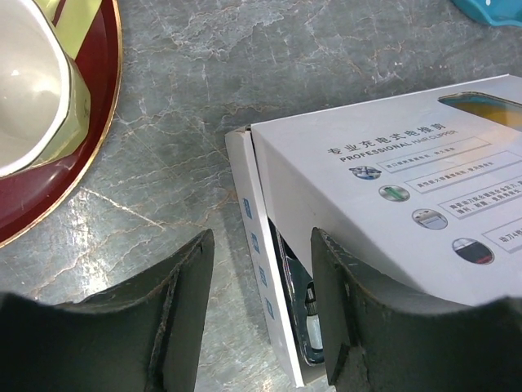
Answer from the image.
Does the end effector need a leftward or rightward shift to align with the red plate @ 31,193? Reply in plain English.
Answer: The red plate @ 31,193 is positioned to the gripper's left.
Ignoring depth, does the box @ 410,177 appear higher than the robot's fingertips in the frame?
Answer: Yes.
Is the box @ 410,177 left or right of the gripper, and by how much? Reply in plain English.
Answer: Laterally, the box lies away from the gripper tips by 7.1 centimeters to the right.
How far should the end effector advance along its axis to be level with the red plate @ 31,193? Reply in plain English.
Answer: In the gripper's forward direction, the gap from the tips to the red plate @ 31,193 measures 5.9 centimeters.
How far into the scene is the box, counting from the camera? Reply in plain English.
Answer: Along the camera's viewing axis, the box is 15.3 centimeters out.
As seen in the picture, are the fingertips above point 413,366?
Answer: Yes.
